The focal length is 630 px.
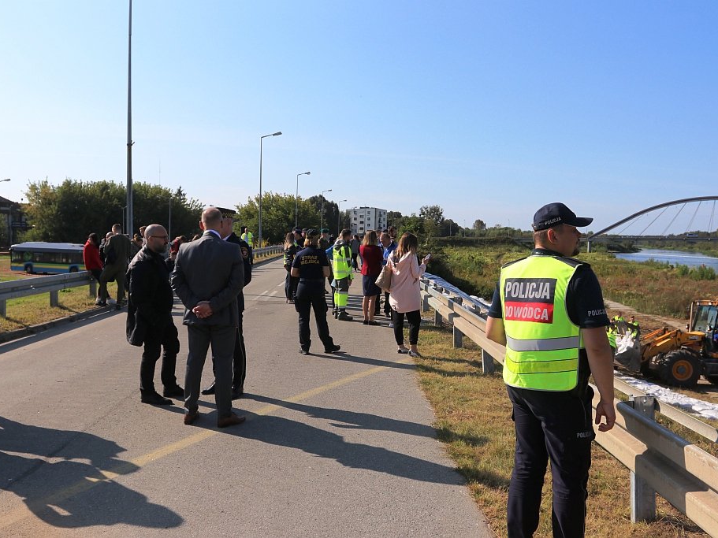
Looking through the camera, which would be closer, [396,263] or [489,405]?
[489,405]

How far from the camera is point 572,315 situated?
3160 mm

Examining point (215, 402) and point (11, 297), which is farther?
point (11, 297)

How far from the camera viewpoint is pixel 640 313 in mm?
35497

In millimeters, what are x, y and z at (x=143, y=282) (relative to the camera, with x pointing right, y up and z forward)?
(-2230, -139, 6551)

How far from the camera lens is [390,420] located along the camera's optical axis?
20.2ft

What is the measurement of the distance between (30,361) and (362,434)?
5.40 m

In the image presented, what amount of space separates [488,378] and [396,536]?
176 inches

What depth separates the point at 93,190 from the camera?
76.4 m

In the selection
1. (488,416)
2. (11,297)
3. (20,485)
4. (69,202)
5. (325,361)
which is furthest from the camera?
(69,202)

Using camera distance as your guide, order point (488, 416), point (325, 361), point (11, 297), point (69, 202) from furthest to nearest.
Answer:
point (69, 202) → point (11, 297) → point (325, 361) → point (488, 416)

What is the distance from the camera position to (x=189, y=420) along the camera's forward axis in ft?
19.3

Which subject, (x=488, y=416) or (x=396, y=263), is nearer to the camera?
(x=488, y=416)

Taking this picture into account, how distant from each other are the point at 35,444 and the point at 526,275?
4224mm

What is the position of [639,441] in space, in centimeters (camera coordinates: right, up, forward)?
(167, -103, 378)

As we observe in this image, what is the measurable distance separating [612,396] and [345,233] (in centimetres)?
1098

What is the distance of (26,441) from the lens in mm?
5272

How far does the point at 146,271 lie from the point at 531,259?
446 centimetres

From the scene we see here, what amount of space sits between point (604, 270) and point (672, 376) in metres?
53.9

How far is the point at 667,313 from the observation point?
115 ft

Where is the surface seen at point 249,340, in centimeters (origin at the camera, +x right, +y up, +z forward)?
(-186, -122, 1079)

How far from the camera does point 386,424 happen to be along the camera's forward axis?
19.8ft

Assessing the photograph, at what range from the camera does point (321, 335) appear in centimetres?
951
